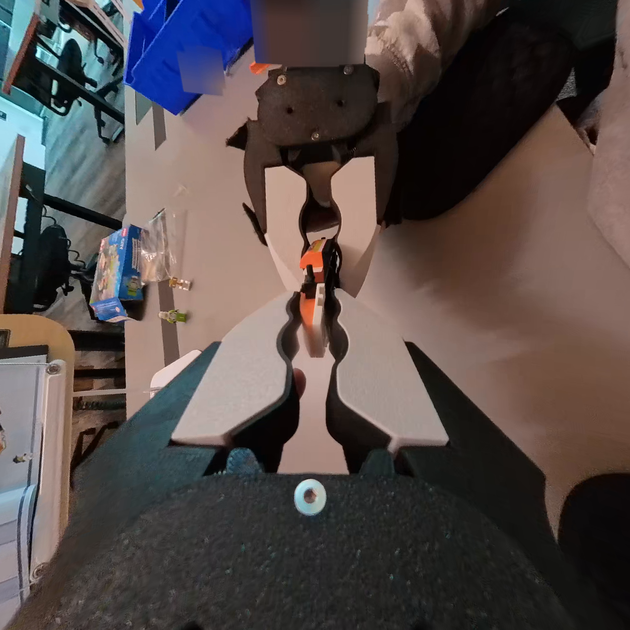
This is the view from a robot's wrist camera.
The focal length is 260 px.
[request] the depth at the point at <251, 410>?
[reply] about 0.069m
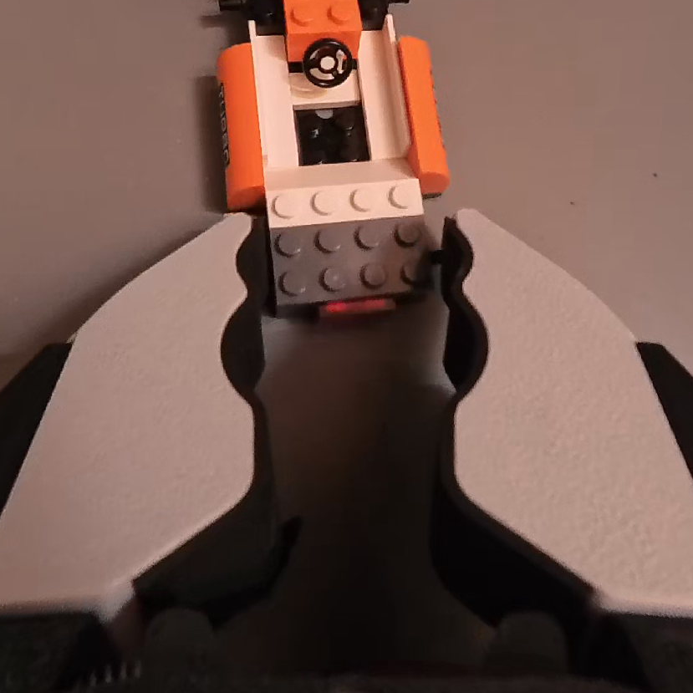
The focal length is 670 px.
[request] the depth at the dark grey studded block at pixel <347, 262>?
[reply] about 0.134m
